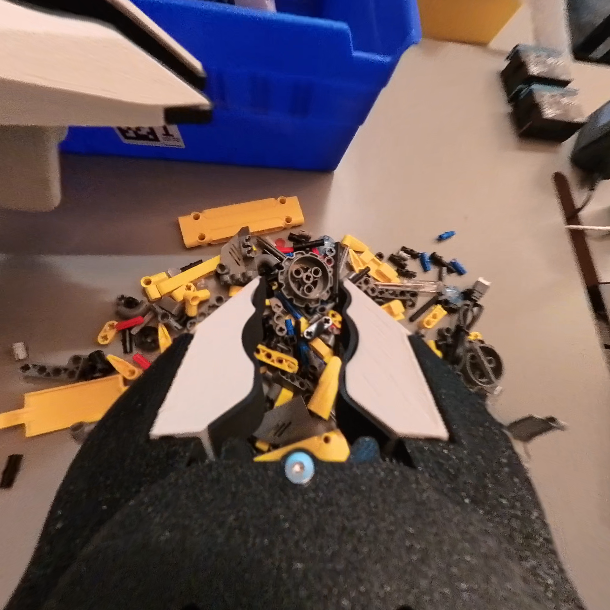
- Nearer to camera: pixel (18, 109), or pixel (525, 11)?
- Pixel (18, 109).
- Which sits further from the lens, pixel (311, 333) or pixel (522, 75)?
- Pixel (522, 75).
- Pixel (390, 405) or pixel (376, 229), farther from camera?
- Pixel (376, 229).
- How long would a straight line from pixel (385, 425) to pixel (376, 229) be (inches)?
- 7 inches.
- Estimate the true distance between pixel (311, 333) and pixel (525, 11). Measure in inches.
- 21 inches.
